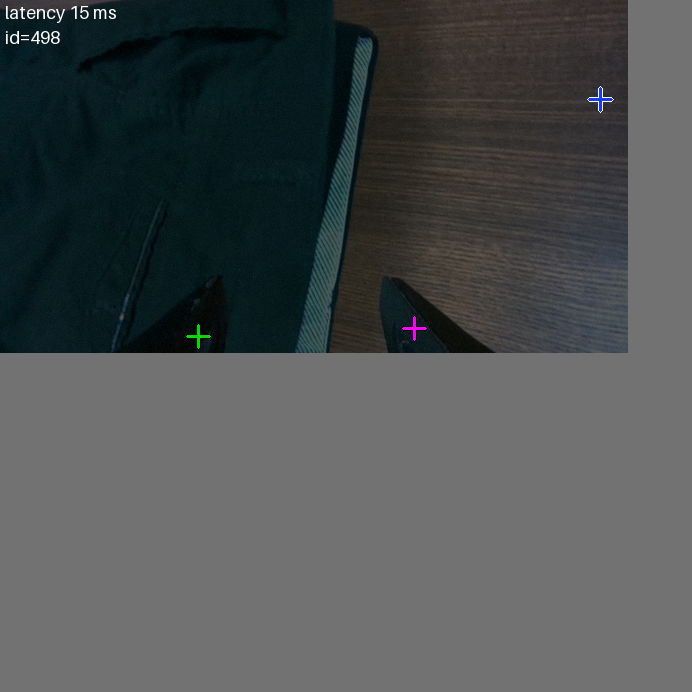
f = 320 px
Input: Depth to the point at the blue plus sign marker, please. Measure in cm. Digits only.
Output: 14.8
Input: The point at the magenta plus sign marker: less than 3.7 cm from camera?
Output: no
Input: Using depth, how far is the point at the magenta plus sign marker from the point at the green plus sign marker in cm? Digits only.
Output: 4.7
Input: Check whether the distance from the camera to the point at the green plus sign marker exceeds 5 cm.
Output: yes
